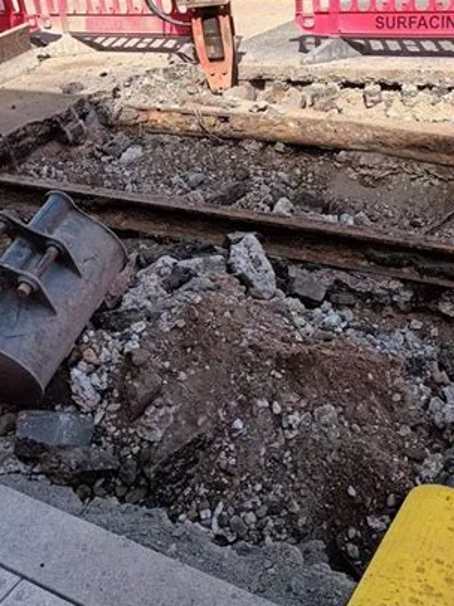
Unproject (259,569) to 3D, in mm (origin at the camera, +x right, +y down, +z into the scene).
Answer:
(134, 1078, 3059)

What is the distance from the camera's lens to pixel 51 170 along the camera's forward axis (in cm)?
728

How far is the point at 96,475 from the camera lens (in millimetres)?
3755

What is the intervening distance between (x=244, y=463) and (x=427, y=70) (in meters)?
5.55

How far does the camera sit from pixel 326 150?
6.98 metres

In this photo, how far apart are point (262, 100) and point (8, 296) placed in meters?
5.21

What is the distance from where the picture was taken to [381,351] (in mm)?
4458

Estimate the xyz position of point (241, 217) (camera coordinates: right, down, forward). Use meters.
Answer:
(0.11, -0.67, 5.65)

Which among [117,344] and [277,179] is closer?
[117,344]

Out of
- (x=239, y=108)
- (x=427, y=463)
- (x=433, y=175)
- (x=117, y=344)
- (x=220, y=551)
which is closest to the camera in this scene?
(x=220, y=551)

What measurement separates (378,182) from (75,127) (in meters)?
3.27

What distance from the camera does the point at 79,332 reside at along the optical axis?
14.2 feet

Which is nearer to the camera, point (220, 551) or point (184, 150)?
point (220, 551)

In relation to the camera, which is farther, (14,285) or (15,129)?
(15,129)

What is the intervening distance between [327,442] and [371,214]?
2.84m

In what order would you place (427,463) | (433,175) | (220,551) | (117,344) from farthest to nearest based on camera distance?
(433,175) → (117,344) → (427,463) → (220,551)

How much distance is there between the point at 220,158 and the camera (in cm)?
726

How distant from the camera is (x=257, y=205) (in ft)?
20.6

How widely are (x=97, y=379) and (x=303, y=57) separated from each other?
19.1 feet

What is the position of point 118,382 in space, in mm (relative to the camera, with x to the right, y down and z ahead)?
(-606, 446, 4231)

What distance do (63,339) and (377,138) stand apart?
12.9 feet

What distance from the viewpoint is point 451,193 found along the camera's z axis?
20.6 feet

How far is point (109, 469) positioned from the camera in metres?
3.77
